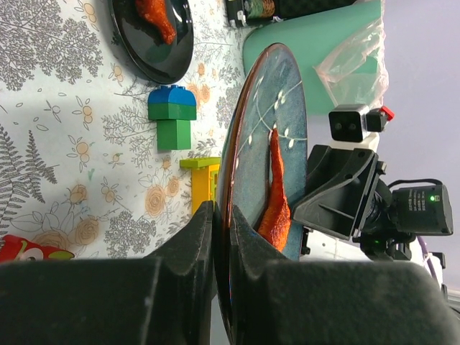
### Would the gripper have to move left or right to meet the blue-and-green block at [173, 132]?
From what I can see, left.

### What about the plate at [165, 62], within 640 mm of the jaw tips? Write 1 for yes and 0 for no.
1

### Ignoring left-right and up-down, how far ahead of the fingers along the gripper's axis is the blue-and-green block at [173, 132]? [mm]
186 mm or so.

